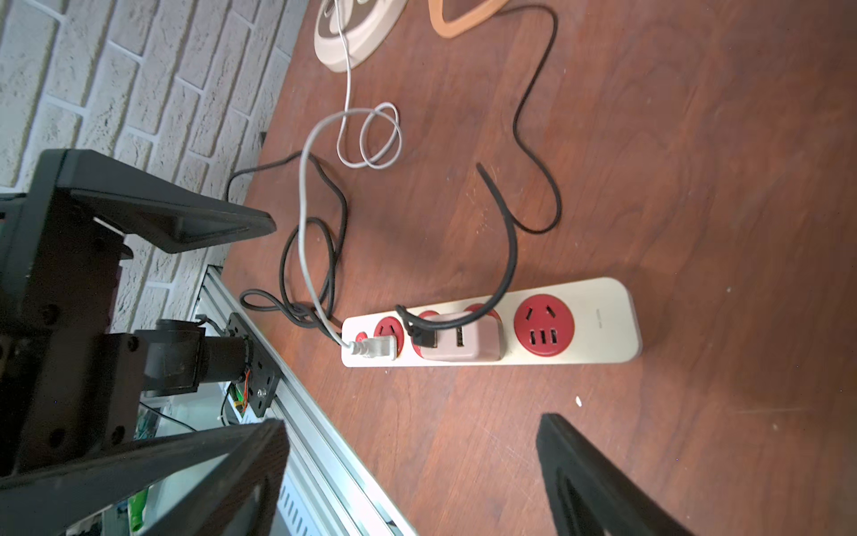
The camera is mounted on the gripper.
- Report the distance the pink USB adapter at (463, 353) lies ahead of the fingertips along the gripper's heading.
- 7.9 centimetres.
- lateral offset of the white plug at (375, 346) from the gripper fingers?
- Left: 3.6 centimetres.
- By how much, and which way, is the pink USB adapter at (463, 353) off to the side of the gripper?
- Right: 2.8 centimetres.
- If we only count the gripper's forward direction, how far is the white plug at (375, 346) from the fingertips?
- 13.8 centimetres.
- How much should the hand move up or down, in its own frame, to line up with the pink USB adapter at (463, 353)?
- Down: 4.0 centimetres.
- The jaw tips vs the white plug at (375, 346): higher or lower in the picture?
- Lower.
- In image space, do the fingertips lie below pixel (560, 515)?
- No.
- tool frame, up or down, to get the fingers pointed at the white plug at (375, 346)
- Down.
